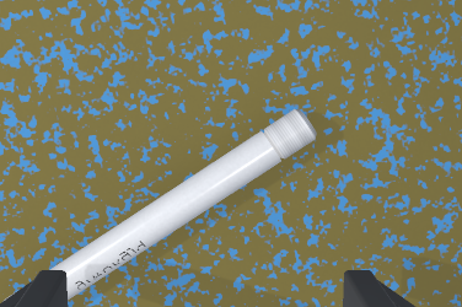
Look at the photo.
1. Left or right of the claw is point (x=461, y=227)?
Right.
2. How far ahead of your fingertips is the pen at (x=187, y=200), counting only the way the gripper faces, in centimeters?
0.9 centimeters.
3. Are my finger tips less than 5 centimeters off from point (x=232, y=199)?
Yes.
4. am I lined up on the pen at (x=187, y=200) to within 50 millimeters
Yes.
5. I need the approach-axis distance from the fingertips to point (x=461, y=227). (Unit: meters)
0.019 meters.
